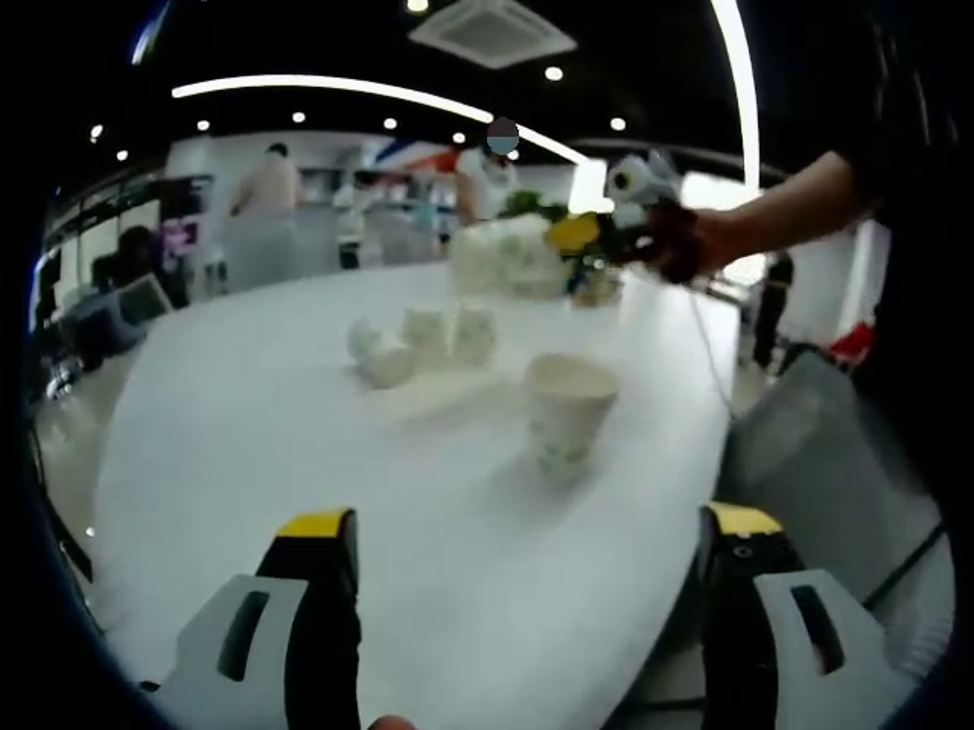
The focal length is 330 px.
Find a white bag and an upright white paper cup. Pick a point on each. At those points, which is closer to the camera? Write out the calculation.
White bag: pixel (510, 251), depth ≈ 26.5 cm
Upright white paper cup: pixel (568, 411), depth ≈ 22.6 cm
Compare the depths: 22.6 < 26.5
Closer to the camera: upright white paper cup
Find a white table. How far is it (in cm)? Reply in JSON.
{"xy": [274, 441], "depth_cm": 24.8}
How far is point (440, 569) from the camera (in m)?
0.180
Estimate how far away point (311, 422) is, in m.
0.287
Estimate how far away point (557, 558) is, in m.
0.199
